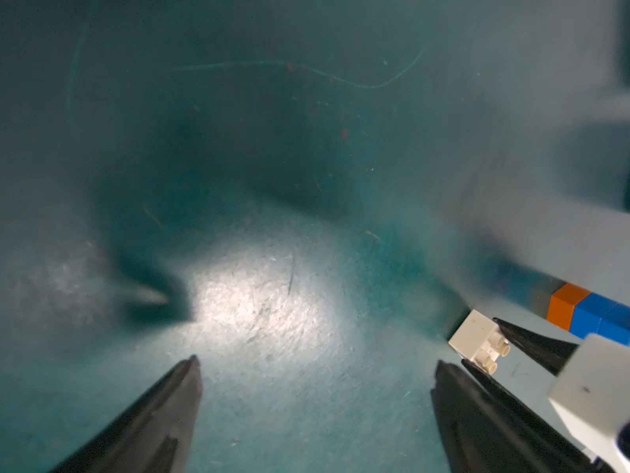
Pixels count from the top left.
Is pixel 32,126 further away from the camera than pixel 408,451?
[A] No [B] Yes
A

Depth to pixel 620,223, please.
[A] 0.284 m [B] 0.425 m [C] 0.637 m [D] 0.190 m
A

how far between pixel 620,223 and pixel 436,134
[A] 0.166 m [B] 0.310 m
B

How much distance lies between pixel 296,379 and pixel 159,419, point to point?
[A] 0.042 m [B] 0.082 m
B

Figure out whether pixel 5,44 or pixel 296,379 is nearer the camera.
[A] pixel 296,379 [B] pixel 5,44
B

distance camera pixel 436,134
[A] 0.275 m [B] 0.138 m
B

What depth would a depth sensor at the camera report for pixel 159,419?
[A] 0.077 m [B] 0.011 m [C] 0.021 m [D] 0.040 m
A

